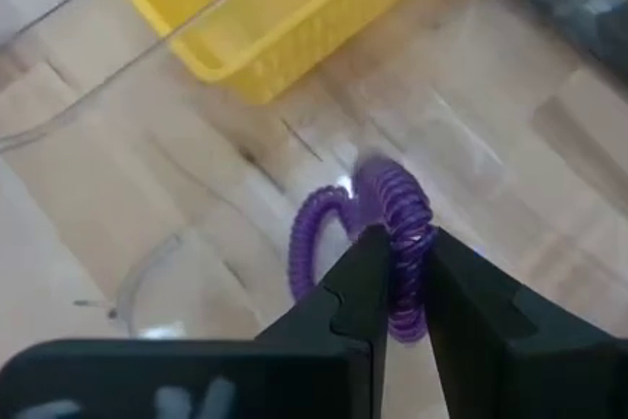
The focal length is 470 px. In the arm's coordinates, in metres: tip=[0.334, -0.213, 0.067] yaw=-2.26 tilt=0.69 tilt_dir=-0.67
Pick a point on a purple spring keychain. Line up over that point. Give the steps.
Purple spring keychain: pixel (331, 239)
Where the gripper would land: (388, 275)
Gap right in the image ≈ -0.023 m
Gap up in the image ≈ 0.014 m
Image right, in the arm's axes = (cos(yaw), sin(yaw)) = (cos(-2.26), sin(-2.26)) = (-0.636, -0.772)
Image up, in the arm's axes = (-sin(yaw), cos(yaw)) = (0.772, -0.636)
Move = gap right × image right + gap up × image up = -0.023 × (-0.636, -0.772) + 0.014 × (0.772, -0.636) = (0.025, 0.009) m
New position = tip + move = (0.334, -0.213) + (0.025, 0.009) = (0.359, -0.204) m
Length of the move = √(0.025² + 0.009²) = 0.027 m
Lined up before the move (within 0.02 m)? 0.027 ≥ 0.02, so no
